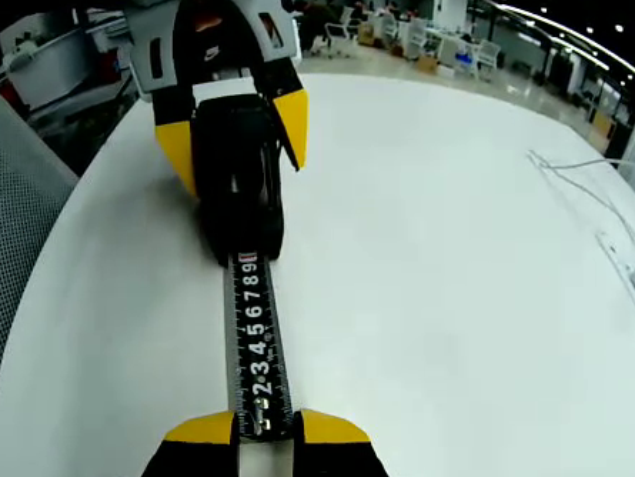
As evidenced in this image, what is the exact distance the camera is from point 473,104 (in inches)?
17.74

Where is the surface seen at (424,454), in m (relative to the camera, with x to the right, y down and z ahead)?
(0.054, 0.096, 0.107)

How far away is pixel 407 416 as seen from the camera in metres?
0.12

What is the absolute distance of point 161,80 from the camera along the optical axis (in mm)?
140

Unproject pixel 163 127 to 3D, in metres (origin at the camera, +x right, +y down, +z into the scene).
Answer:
(-0.086, -0.067, 0.151)

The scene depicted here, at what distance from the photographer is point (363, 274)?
0.572ft

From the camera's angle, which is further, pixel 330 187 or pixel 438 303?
pixel 330 187

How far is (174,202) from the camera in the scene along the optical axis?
21.1 centimetres

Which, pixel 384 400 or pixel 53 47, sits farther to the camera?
pixel 53 47

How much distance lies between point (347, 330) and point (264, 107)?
4.98 inches

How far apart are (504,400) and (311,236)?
155 millimetres

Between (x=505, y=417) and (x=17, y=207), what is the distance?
0.40 metres

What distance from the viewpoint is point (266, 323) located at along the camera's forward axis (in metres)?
0.14

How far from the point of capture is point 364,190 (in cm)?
22.9

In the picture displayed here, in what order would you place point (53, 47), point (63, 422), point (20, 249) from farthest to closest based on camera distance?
1. point (53, 47)
2. point (20, 249)
3. point (63, 422)

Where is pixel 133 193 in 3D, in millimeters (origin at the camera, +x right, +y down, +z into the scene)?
(-151, -41, 217)

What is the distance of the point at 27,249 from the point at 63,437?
0.634 ft

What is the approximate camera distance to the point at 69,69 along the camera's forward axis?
2.404ft

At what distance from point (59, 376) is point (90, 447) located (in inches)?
1.89

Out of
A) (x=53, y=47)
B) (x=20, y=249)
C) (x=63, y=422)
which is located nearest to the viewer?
(x=63, y=422)

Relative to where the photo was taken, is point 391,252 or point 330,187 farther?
point 330,187

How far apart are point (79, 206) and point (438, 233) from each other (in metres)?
0.30

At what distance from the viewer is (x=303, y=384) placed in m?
0.13
